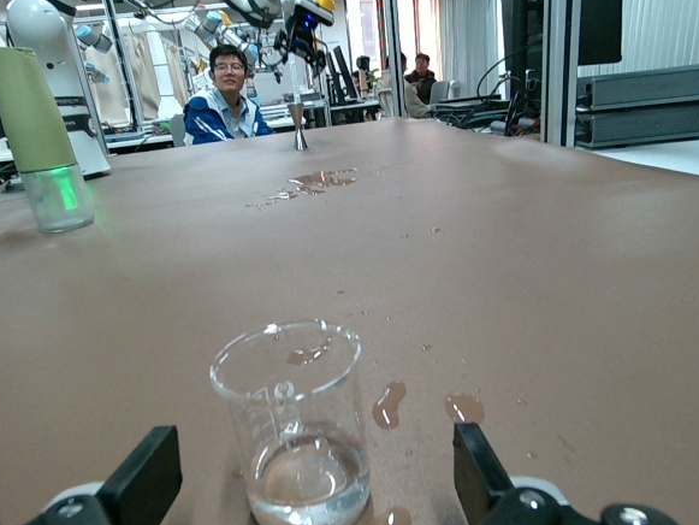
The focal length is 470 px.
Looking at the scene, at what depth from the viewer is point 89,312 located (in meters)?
0.362

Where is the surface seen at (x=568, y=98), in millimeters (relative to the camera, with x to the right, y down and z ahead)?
(346, -260, 730)

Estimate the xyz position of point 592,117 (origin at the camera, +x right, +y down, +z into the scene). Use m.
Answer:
(0.428, -0.256, 0.813)

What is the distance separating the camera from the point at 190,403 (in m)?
0.239

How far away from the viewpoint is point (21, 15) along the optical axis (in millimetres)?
972

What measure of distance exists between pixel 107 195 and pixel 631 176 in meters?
0.873

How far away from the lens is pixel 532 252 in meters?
0.380

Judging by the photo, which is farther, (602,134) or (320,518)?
(602,134)

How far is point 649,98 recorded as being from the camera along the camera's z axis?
2.610 feet

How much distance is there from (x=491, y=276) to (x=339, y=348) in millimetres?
139

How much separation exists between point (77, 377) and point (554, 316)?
0.941 feet

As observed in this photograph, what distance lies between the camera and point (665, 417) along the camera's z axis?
194mm

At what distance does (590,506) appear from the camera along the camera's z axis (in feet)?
0.521

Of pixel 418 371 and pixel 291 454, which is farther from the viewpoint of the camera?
pixel 418 371

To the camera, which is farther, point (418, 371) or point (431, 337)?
point (431, 337)

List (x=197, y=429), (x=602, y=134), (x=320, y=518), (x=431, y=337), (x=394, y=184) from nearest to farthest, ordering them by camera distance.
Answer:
(x=320, y=518)
(x=197, y=429)
(x=431, y=337)
(x=394, y=184)
(x=602, y=134)

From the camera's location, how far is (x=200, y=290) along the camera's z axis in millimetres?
380

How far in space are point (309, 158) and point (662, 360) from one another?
2.941 ft

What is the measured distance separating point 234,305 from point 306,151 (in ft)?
2.891

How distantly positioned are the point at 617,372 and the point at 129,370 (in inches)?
10.49

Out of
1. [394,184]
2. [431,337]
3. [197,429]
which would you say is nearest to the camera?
[197,429]

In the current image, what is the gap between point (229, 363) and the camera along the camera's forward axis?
0.266 metres

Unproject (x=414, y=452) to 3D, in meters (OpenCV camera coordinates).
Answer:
(0.027, 0.078, 0.191)
